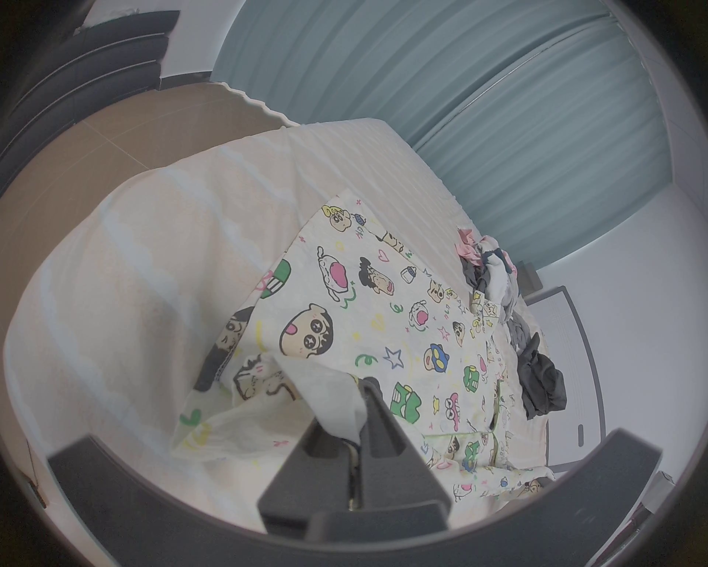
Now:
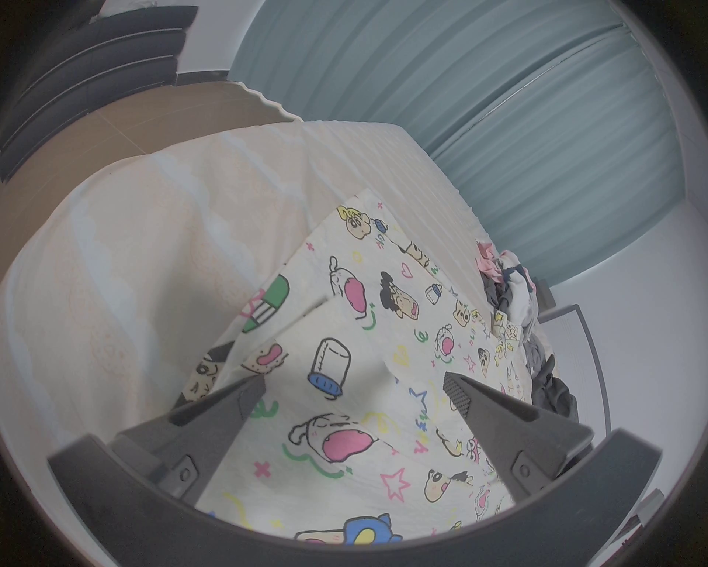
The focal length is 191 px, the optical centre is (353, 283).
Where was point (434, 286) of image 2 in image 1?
[409, 268]
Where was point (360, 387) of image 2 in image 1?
[344, 343]
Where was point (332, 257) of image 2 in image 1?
[319, 247]
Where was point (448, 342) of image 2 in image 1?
[423, 314]
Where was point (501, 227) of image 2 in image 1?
[487, 213]
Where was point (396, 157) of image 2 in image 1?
[377, 153]
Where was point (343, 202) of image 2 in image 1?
[327, 201]
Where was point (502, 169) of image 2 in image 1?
[484, 157]
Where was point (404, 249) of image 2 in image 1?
[380, 238]
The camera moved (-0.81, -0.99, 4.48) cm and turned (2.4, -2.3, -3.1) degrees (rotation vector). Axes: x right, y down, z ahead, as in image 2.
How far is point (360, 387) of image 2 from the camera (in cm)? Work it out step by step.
In image 1: (344, 343)
Lens distortion: too large to triangulate
Depth by eye ≈ 10.8 cm
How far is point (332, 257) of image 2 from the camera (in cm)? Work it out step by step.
In image 1: (319, 247)
Lens distortion: small
With the camera's turn undone = (319, 247) rotated by (-2.4, 2.3, 3.1) degrees = (329, 254)
Shift in x = 329 - 332 = -3 px, too small to triangulate
Depth by eye ≈ 15.2 cm
